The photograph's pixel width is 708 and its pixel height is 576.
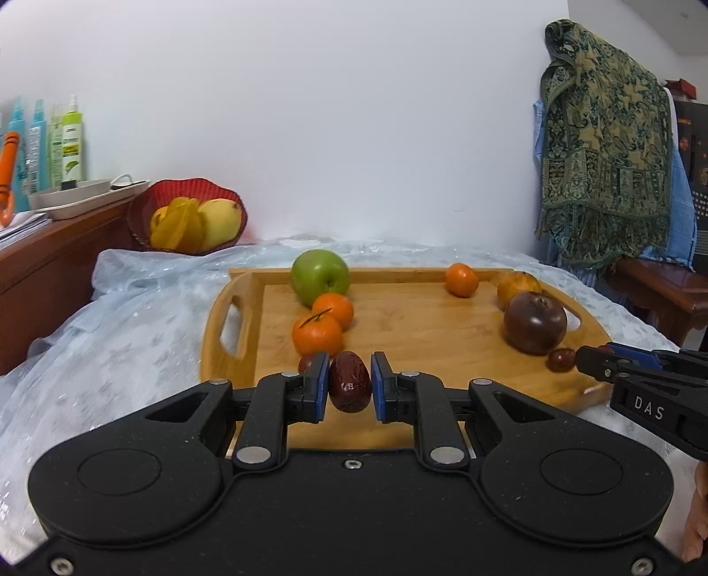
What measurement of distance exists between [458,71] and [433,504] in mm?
795

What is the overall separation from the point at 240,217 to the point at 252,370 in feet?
1.130

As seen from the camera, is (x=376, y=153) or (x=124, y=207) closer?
(x=124, y=207)

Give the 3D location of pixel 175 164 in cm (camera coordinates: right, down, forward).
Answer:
(-38.2, -24.7, 60.8)

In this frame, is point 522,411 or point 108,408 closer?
point 522,411

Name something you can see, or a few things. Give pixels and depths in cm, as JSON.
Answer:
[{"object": "green apple", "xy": [320, 276], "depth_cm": 30.8}, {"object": "date", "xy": [350, 382], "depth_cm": 13.7}, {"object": "wooden tray", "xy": [412, 337], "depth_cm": 29.4}]

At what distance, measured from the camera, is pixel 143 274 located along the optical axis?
1.217ft

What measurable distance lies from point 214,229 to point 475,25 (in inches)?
28.73

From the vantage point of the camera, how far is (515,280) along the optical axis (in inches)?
13.18

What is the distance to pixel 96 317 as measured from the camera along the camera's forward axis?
0.960 ft

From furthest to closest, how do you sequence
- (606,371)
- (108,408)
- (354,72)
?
(354,72), (108,408), (606,371)

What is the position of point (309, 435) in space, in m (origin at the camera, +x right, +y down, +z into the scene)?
(-0.024, 0.090, 0.174)

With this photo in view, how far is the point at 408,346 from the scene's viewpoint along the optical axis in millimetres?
280

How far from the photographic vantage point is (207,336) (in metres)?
0.217

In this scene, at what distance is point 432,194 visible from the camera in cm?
71.7

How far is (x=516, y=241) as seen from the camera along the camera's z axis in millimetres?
791

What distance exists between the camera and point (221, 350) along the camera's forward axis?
21.6 cm

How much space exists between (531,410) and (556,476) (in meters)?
0.032
